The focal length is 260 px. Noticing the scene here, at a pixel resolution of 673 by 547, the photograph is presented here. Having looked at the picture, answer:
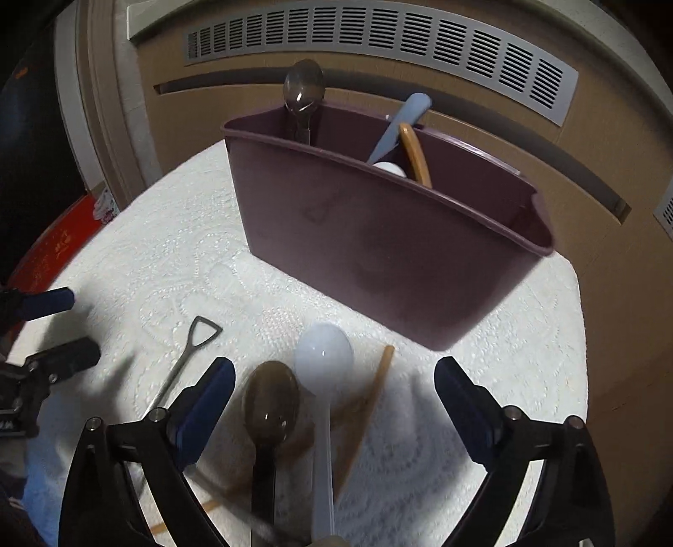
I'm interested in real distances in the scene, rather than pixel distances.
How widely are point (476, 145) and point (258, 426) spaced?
0.33 meters

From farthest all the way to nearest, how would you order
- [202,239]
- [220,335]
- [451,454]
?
[202,239]
[220,335]
[451,454]

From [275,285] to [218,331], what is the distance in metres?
0.05

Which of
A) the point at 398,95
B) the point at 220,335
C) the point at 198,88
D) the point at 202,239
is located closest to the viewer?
the point at 220,335

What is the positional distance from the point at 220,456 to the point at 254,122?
20.1cm

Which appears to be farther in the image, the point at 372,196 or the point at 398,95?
the point at 398,95

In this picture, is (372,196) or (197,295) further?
(197,295)

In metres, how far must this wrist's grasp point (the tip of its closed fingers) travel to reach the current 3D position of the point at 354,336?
0.04

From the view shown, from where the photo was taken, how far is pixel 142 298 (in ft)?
0.54

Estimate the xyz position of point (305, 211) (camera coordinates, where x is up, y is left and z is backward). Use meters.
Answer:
(0.039, 0.015, -0.130)

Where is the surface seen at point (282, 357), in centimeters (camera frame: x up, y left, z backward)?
(-4.3, 3.2, -15.0)

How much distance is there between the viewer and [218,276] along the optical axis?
0.18 m

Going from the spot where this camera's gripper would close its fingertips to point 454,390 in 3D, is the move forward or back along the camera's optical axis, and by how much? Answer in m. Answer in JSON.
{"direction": "back", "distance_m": 0.045}

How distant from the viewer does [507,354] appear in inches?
6.28

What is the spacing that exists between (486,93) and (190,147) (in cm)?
54.0

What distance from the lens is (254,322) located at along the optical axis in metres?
0.16

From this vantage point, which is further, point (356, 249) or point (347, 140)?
point (347, 140)

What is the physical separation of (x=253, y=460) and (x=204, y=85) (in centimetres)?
53.0

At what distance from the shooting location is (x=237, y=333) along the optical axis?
0.16 meters

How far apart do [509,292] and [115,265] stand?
0.30 metres

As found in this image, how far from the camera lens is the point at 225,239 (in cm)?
20.5

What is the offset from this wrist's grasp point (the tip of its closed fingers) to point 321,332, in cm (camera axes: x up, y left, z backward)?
(0.7, 1.0, -3.4)

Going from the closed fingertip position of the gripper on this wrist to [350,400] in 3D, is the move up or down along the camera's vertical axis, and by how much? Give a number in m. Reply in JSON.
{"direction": "down", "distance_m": 0.029}

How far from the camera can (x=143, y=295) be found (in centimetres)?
16.5

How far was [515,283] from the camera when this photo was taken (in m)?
0.10

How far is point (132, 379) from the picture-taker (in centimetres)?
12.6

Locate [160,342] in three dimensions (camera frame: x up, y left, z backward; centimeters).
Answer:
(-3.9, 12.0, -14.5)
